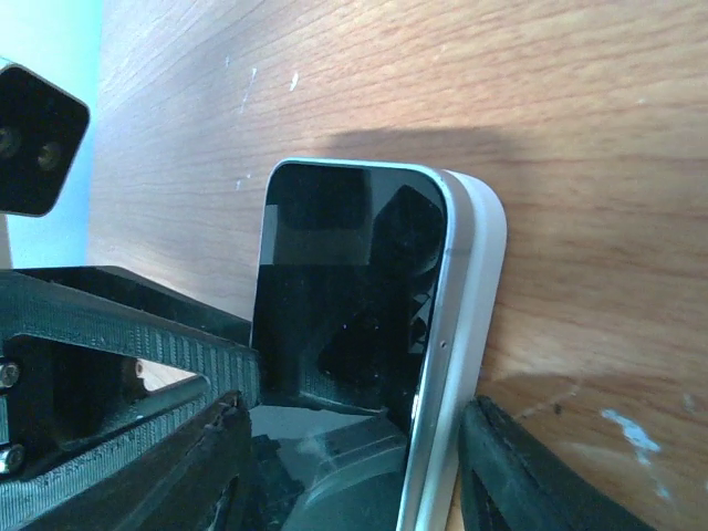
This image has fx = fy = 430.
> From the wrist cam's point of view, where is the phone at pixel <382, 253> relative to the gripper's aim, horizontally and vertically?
right: 0.004 m, up: 0.033 m
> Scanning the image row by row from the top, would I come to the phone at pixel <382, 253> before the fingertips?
yes
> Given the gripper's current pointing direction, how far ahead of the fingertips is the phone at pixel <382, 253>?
about 0.012 m
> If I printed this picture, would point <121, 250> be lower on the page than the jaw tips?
no
